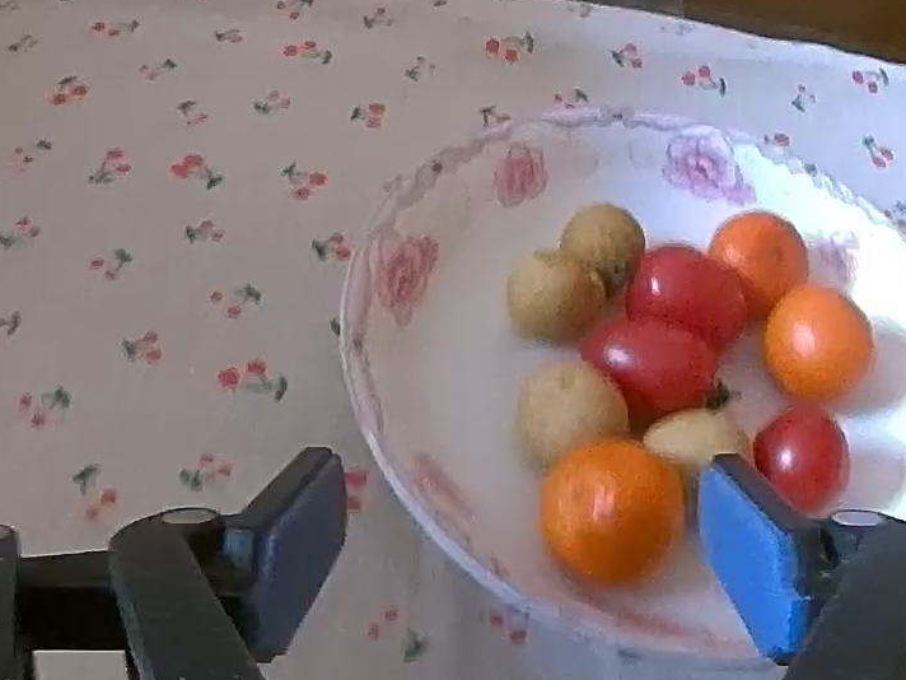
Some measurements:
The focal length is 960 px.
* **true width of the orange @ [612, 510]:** 0.033m
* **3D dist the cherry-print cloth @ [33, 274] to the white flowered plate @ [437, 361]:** 0.126m
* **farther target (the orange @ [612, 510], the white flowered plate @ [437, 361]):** The white flowered plate
